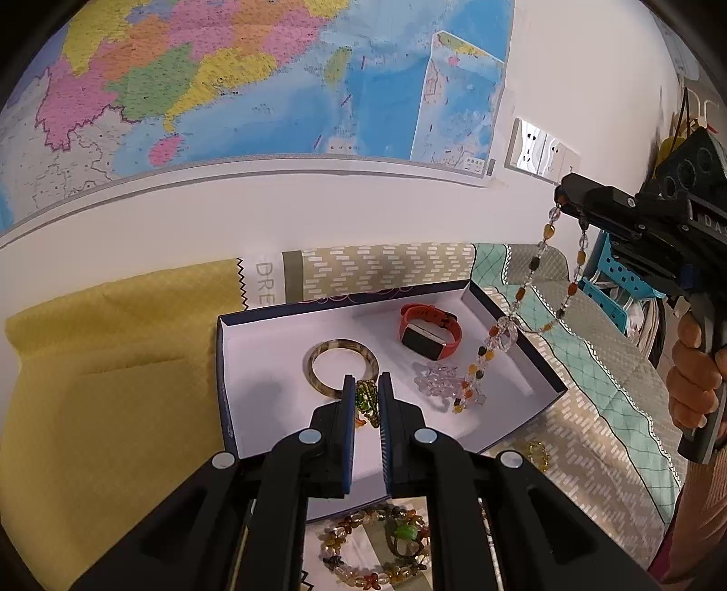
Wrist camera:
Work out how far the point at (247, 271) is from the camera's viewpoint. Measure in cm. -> 28.9 centimeters.
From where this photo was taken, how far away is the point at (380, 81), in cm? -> 22.3 centimeters.
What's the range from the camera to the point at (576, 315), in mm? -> 382 millimeters.
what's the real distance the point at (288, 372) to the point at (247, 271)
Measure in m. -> 0.130 meters.
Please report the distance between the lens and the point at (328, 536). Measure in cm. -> 13.8 centimeters.
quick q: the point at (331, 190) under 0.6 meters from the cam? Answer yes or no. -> Yes.
